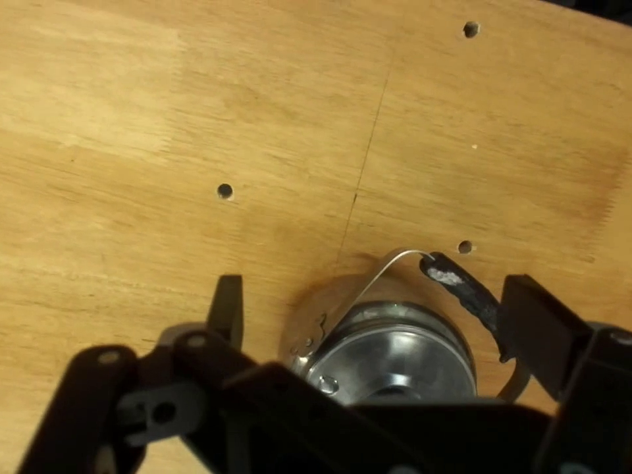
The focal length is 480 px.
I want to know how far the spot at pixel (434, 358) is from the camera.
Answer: 25.8 centimetres
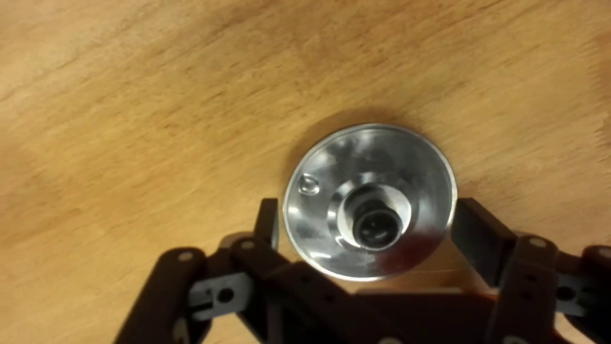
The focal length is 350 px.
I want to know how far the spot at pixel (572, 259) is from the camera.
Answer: 11.7 centimetres
